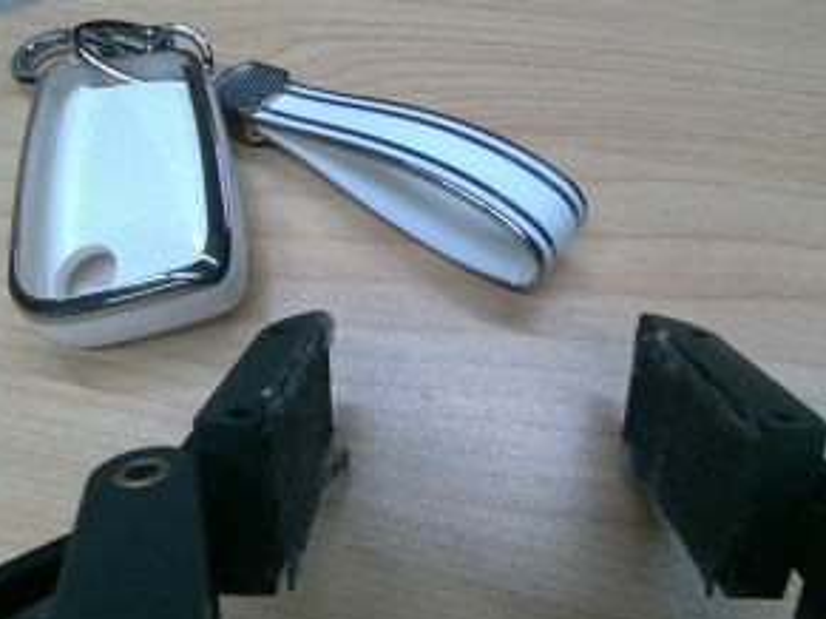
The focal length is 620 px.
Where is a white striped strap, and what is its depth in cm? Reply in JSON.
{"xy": [427, 157], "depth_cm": 11.8}
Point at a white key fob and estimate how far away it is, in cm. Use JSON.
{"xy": [126, 183], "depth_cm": 11.9}
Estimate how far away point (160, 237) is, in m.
0.112
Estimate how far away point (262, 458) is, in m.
0.067
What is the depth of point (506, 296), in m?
0.124
